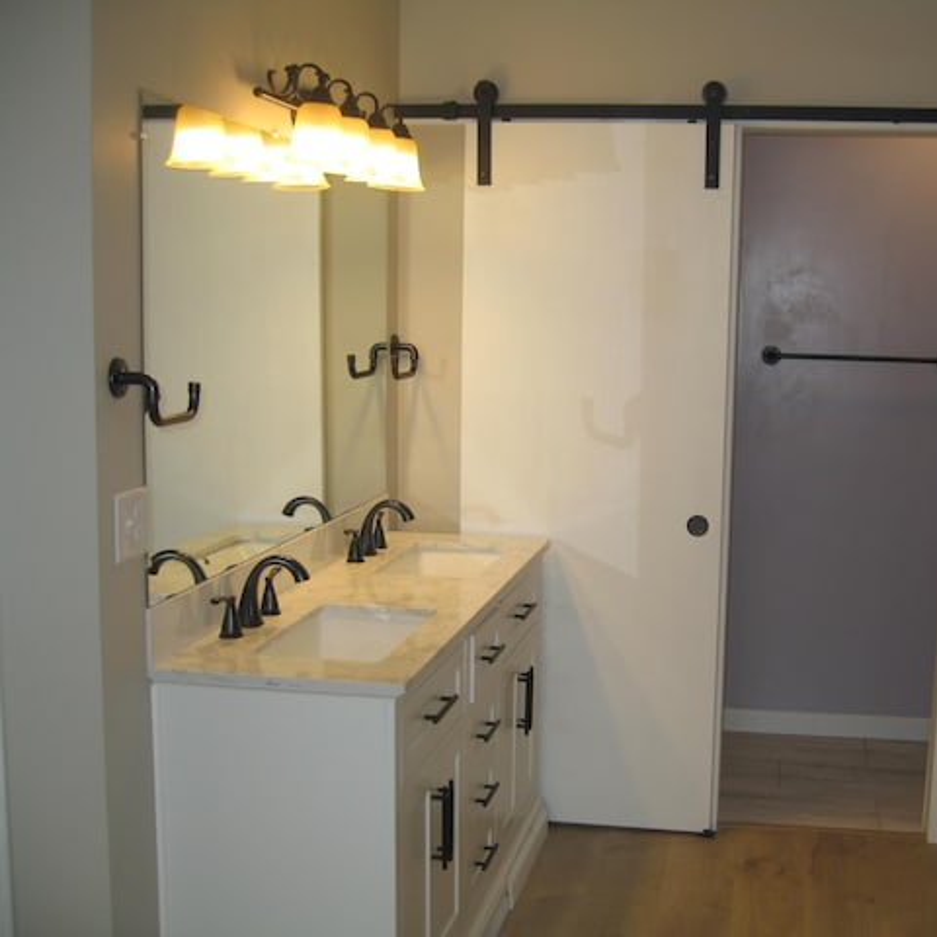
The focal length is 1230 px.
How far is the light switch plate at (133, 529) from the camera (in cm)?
215.0
